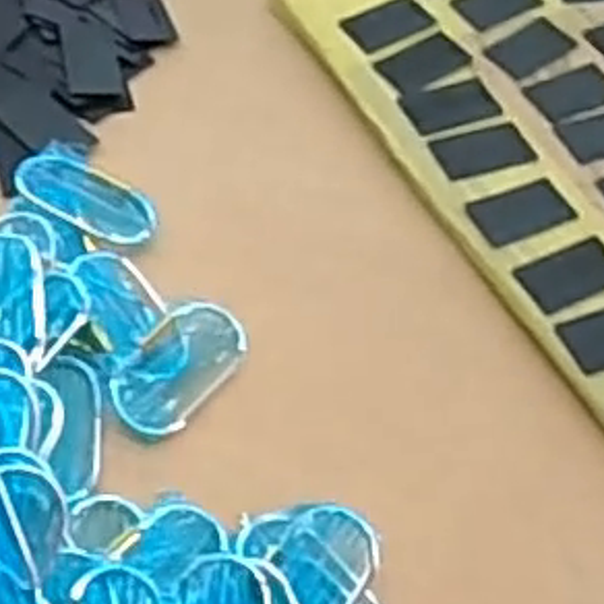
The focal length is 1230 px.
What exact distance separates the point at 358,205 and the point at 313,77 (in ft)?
0.25

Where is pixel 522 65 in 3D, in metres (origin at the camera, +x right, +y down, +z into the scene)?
(0.100, -0.109, 0.563)

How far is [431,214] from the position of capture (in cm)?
50.3

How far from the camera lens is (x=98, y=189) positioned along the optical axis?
48.7cm

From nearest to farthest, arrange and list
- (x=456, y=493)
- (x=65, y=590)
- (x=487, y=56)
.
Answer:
(x=65, y=590)
(x=456, y=493)
(x=487, y=56)

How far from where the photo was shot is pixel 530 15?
1.928 feet

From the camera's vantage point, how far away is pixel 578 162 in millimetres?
533

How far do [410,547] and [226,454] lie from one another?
0.230 feet

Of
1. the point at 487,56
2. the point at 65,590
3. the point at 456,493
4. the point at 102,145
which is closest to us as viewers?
the point at 65,590

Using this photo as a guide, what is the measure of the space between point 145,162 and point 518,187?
0.510 ft

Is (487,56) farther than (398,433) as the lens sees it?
Yes

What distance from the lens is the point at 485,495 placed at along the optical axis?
44.3 cm

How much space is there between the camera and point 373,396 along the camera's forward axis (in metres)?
0.46

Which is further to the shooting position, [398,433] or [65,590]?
[398,433]

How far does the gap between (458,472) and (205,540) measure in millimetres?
97

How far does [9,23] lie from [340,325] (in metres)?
0.21

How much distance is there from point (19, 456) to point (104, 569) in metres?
0.04

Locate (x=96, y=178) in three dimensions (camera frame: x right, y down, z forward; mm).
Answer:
(-83, -50, 491)

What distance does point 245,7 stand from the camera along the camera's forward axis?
57.5 cm

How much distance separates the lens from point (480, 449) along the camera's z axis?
0.45 meters

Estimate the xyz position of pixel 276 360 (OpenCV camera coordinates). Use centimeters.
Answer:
(-1.0, 2.1, 45.8)

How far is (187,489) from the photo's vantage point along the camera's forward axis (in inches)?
16.65
